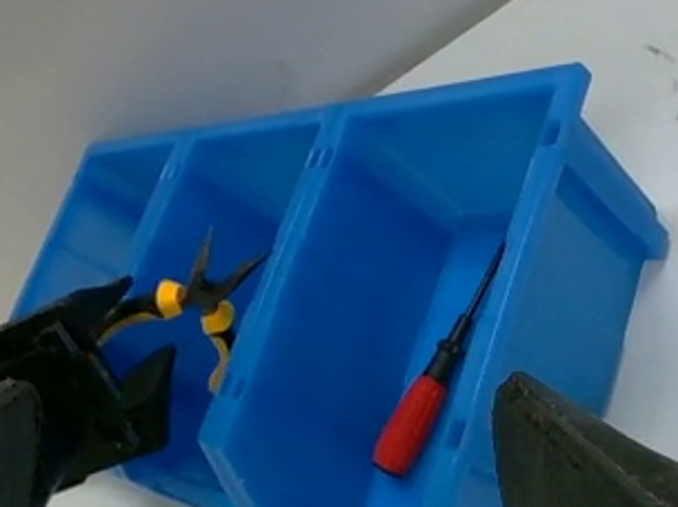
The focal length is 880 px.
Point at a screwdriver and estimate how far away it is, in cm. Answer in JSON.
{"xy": [405, 434], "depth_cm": 46.7}
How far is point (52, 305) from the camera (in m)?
0.446
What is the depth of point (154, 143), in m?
0.627
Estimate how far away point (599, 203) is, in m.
0.390
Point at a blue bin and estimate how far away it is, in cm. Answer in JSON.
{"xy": [385, 201], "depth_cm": 49.4}
